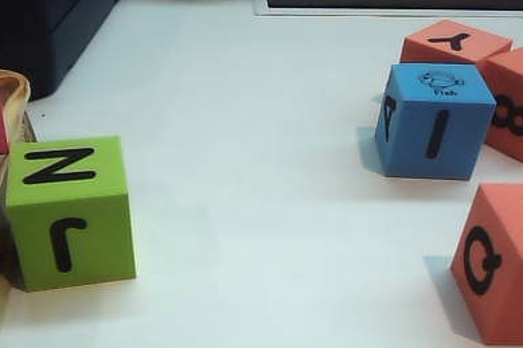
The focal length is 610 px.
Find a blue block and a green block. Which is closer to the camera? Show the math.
Blue block: pixel (437, 110), depth ≈ 33.5 cm
Green block: pixel (66, 191), depth ≈ 26.0 cm
Compare the depths: 26.0 < 33.5
Closer to the camera: green block
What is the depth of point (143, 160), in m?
0.374
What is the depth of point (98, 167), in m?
0.275
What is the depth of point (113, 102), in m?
0.432
